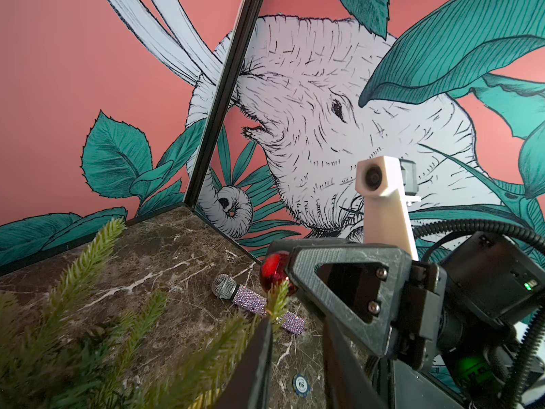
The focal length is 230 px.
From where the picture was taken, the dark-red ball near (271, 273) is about 5.1 inches away.
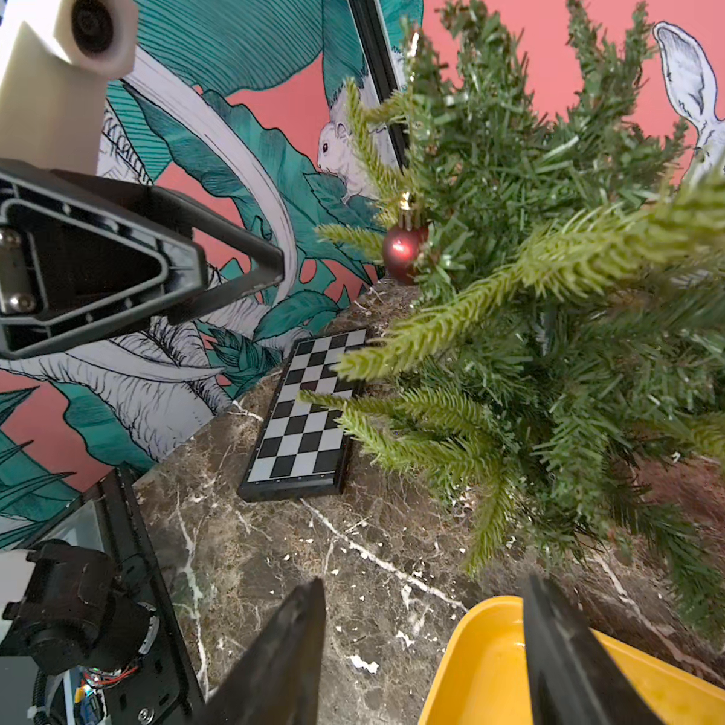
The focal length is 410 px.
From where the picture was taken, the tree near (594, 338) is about 8.2 inches away.
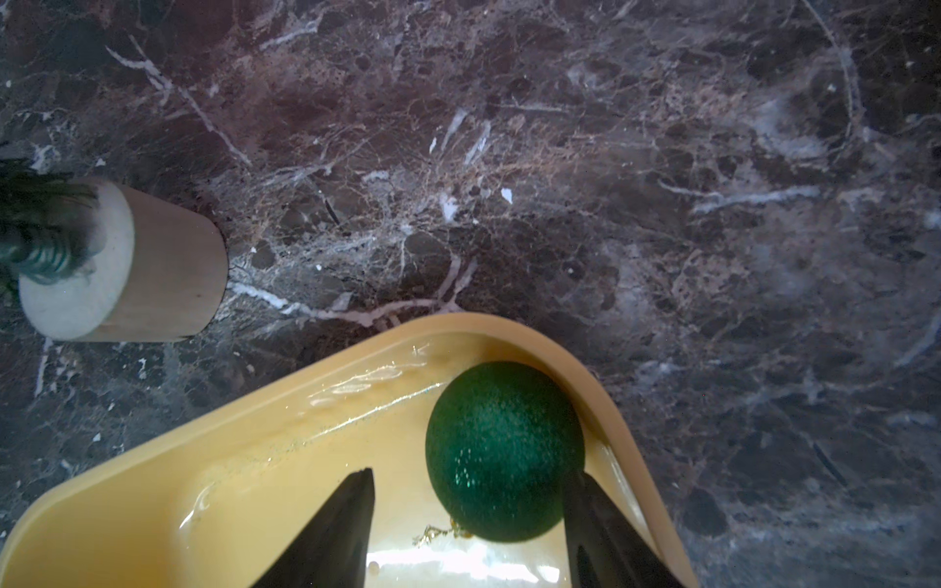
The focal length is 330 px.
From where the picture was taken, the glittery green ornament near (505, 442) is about 4.1 inches away.
